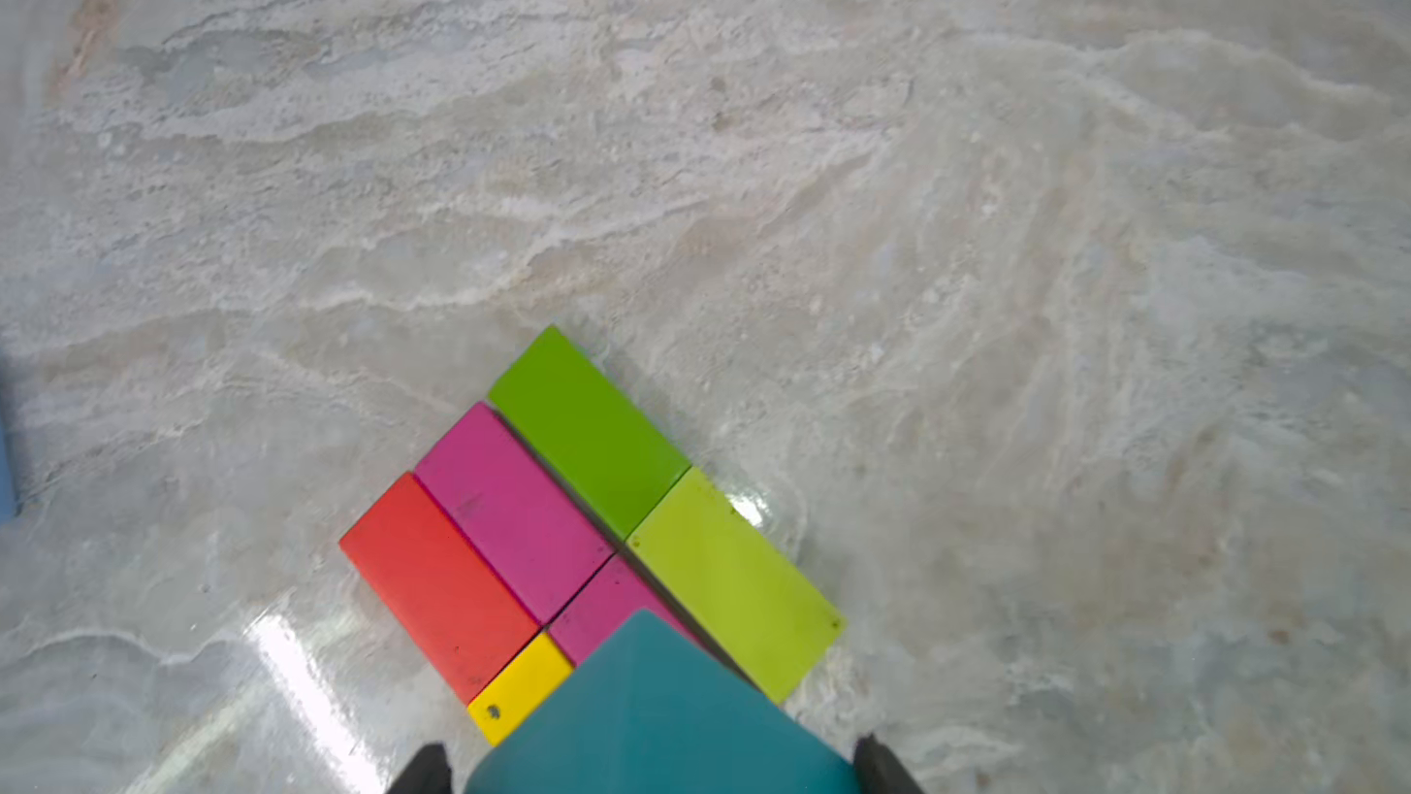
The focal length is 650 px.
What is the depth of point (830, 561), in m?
0.201
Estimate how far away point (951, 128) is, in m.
0.223
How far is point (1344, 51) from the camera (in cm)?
21.8
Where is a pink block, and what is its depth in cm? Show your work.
Location: (484, 480)
Endpoints: (445, 436), (578, 589)
Size in pixels = √((578 - 445)² + (589 - 436)²) = 203 px
Physical size ≈ 5.9 cm
Distance = focal length · physical size / size in pixels = 650 · 5.9 / 203 = 18.9 cm
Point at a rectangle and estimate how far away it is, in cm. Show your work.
Location: (556, 399)
Endpoints: (516, 362), (657, 503)
Size in pixels = √((657 - 516)² + (503 - 362)²) = 199 px
Physical size ≈ 5.9 cm
Distance = focal length · physical size / size in pixels = 650 · 5.9 / 199 = 19.3 cm
